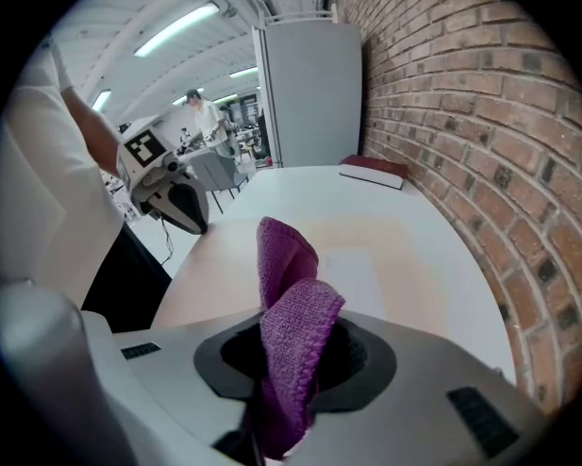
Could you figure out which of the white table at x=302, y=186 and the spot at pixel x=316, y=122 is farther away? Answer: The spot at pixel x=316, y=122.
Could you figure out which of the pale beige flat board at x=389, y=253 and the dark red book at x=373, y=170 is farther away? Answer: The dark red book.
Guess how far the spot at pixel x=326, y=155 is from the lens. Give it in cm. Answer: Around 85.6 centimetres.
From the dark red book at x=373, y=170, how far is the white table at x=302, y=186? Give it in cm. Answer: Around 24.0 centimetres.
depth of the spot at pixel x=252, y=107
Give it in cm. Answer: Around 355.8 centimetres.
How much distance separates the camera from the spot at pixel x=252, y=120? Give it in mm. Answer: Around 3847 millimetres.
